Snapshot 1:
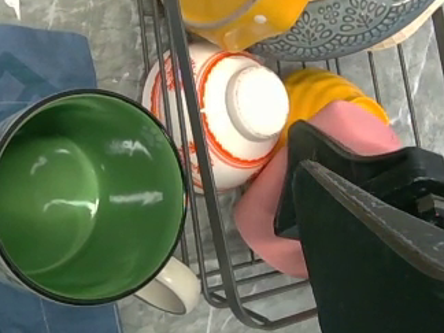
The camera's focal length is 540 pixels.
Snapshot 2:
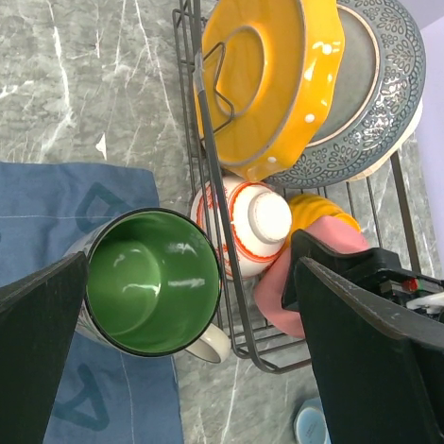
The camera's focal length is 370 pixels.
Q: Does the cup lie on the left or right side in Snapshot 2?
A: Left.
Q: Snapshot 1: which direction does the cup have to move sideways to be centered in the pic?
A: Right.
